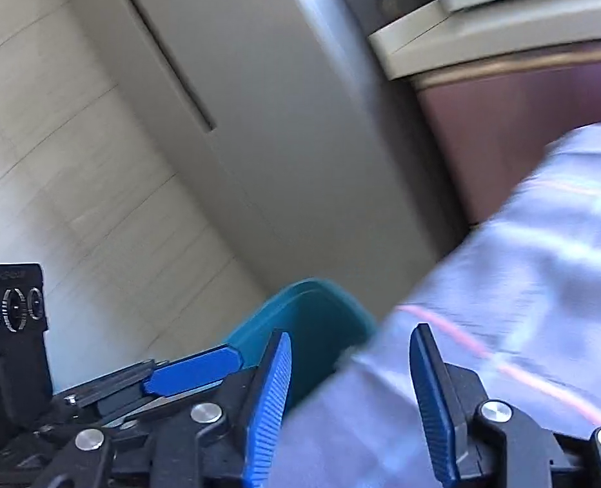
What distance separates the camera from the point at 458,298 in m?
0.237

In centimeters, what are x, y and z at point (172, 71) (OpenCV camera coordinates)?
(-33.2, -42.8, 89.6)

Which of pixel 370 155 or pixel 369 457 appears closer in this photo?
pixel 369 457

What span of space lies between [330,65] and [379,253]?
433 mm

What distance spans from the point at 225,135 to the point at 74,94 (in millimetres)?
659

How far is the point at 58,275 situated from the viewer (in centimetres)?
114.3

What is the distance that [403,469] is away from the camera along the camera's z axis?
17.2cm

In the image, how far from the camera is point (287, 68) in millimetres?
640

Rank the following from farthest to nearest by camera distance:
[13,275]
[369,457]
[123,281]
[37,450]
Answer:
[123,281], [369,457], [13,275], [37,450]

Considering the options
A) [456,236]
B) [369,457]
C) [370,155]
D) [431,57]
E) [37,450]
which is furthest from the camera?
[456,236]

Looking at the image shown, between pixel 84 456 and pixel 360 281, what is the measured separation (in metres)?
0.963

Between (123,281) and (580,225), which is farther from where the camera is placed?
(123,281)

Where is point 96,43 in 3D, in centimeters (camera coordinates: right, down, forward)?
(-70.2, -65.7, 107.4)

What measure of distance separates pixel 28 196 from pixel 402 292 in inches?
46.45

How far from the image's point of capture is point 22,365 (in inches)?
6.00

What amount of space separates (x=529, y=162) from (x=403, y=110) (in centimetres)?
23.7

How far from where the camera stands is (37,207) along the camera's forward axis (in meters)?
1.089

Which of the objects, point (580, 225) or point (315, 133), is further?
point (315, 133)

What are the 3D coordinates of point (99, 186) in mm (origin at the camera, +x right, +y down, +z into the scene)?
(-681, -189, 1204)

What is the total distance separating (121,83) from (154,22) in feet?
1.373

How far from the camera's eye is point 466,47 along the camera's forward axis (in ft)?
1.611

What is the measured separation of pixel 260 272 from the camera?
1455mm

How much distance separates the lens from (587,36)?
348 mm
